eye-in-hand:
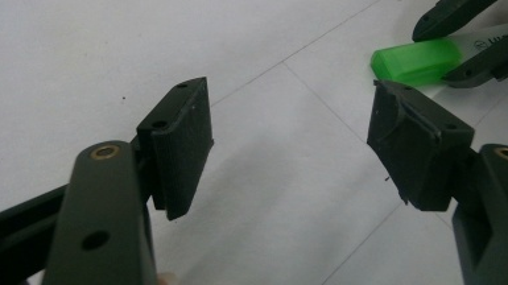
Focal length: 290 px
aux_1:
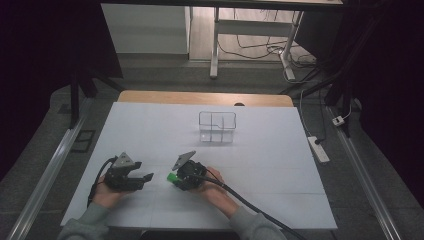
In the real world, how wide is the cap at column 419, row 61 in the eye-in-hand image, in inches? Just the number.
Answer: 0.8
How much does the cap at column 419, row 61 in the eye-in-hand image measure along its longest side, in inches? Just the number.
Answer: 1.7
